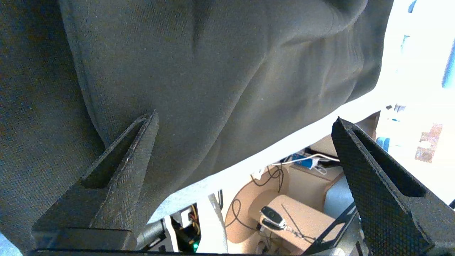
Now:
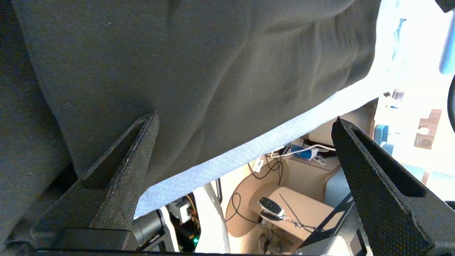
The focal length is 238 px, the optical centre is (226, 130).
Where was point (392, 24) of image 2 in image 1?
[398, 37]
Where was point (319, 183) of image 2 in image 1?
[319, 192]
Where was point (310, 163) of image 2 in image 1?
[311, 172]
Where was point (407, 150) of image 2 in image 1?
[408, 162]
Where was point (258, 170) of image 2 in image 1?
[258, 177]
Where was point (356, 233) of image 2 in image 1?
[356, 245]
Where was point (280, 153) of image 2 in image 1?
[281, 161]
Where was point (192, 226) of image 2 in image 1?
[193, 231]
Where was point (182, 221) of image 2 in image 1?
[183, 226]
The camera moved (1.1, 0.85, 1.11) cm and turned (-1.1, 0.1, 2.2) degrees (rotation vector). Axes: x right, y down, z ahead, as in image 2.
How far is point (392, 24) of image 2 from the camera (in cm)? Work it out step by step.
Match in image 1: (398, 37)
Lens distortion: small
Without the rotation = (398, 37) rotated by (1.1, -0.1, -2.2) degrees = (395, 25)
Parallax in x = 395 − 392 = 3 px, too small to triangulate
Estimated depth ≈ 69.6 cm
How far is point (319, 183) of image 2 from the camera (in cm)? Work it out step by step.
Match in image 1: (319, 192)
Lens distortion: small
Without the rotation = (319, 192) rotated by (1.1, -0.1, -2.2) degrees = (320, 184)
Parallax in x = 320 − 319 = 1 px, too small to triangulate
Estimated depth ≈ 133.2 cm
